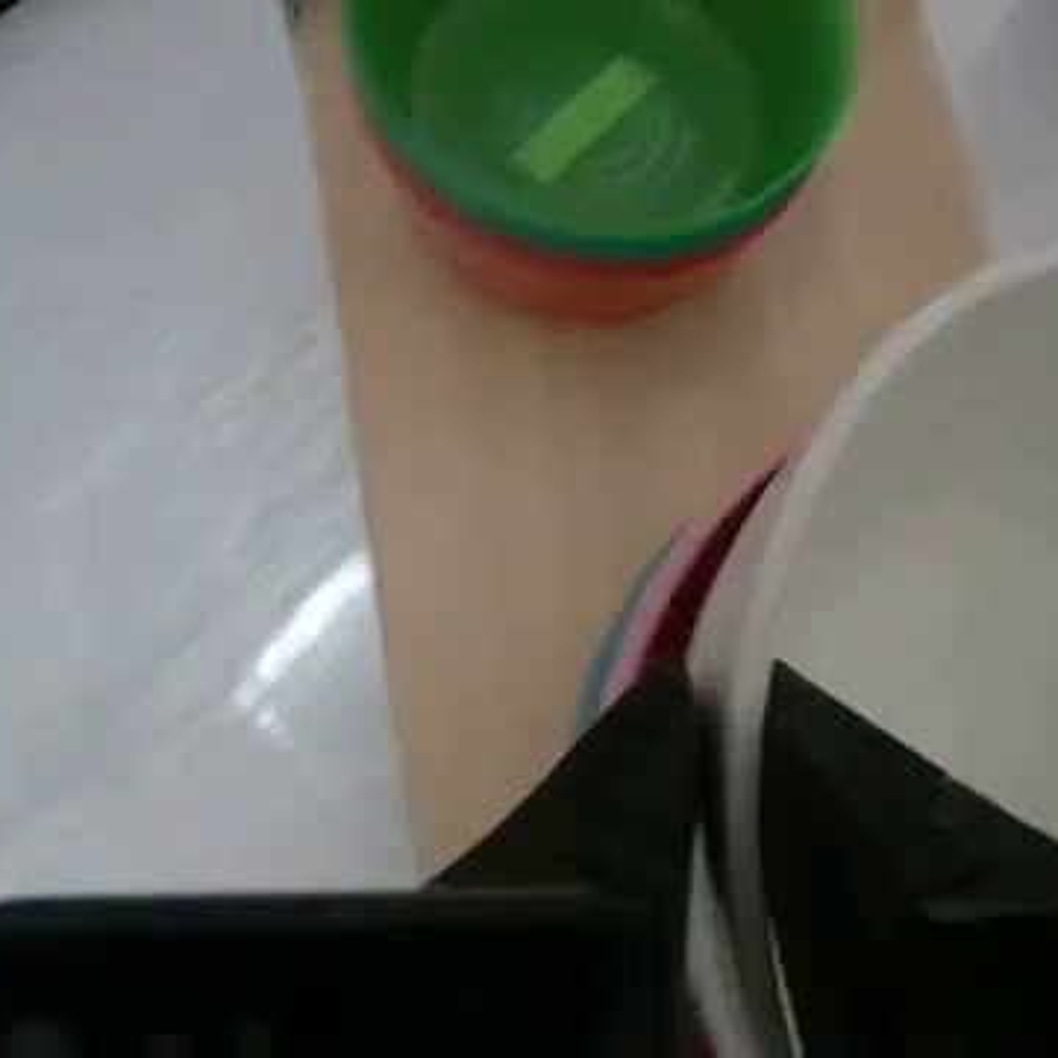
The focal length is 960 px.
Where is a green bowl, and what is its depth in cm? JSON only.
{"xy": [612, 121], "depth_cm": 25.0}
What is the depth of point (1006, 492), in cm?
14.9
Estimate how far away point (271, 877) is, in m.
0.35
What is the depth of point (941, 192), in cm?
29.6
